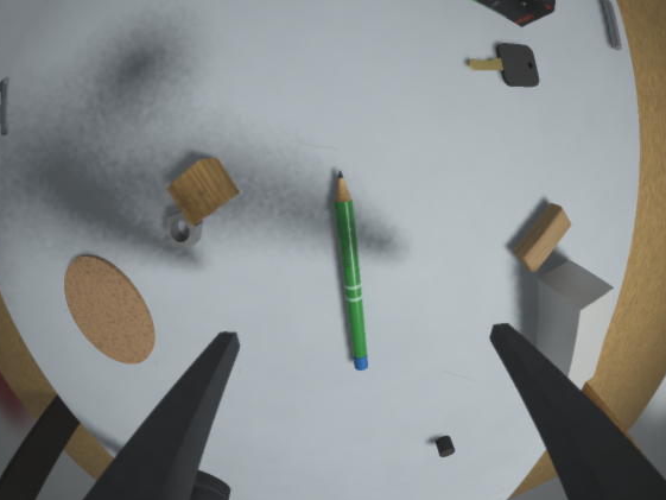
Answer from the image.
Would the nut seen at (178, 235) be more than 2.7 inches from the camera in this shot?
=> yes
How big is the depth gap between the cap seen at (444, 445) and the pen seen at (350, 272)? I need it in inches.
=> 2.5 inches
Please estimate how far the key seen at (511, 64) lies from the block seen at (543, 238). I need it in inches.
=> 4.1 inches
